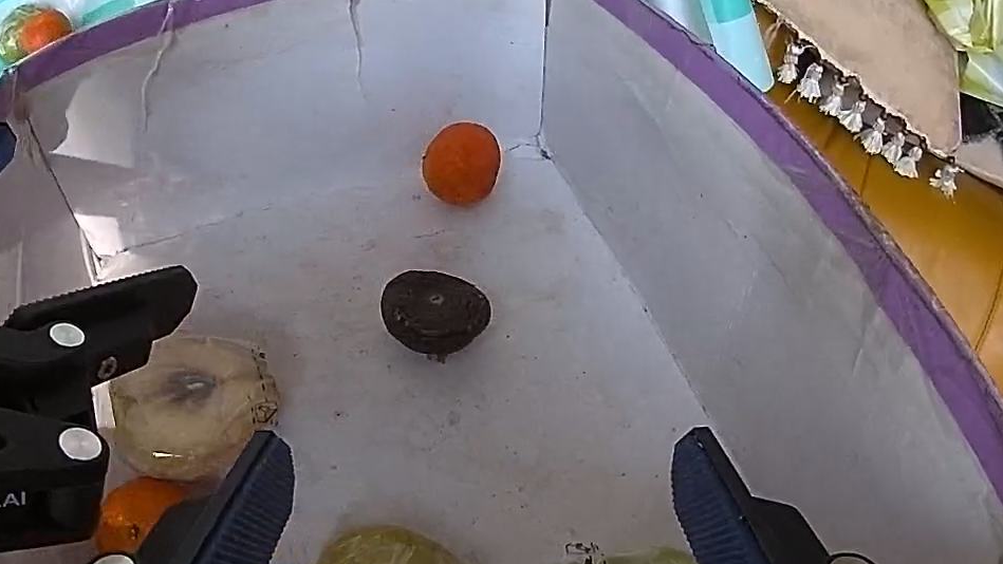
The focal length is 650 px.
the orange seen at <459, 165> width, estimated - 3.5 cm.
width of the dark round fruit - 4.1 cm.
